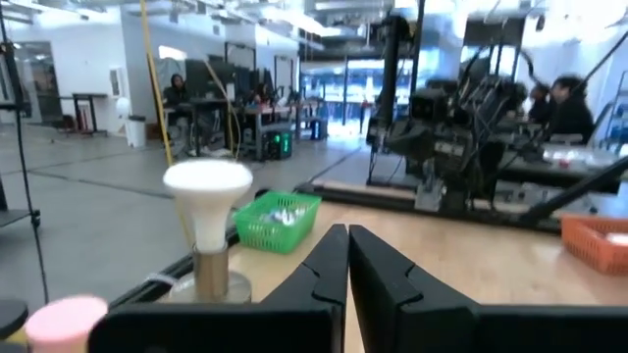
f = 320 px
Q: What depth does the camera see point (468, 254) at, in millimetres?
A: approx. 532 millimetres
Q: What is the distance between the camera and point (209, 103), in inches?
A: approx. 159.3 inches
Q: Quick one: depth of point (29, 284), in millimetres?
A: approx. 1727 millimetres
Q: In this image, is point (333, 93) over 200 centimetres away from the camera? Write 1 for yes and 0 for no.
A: 1
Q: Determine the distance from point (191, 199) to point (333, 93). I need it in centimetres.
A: approx. 460.4 centimetres
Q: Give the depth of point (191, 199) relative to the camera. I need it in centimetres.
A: approx. 32.1 centimetres
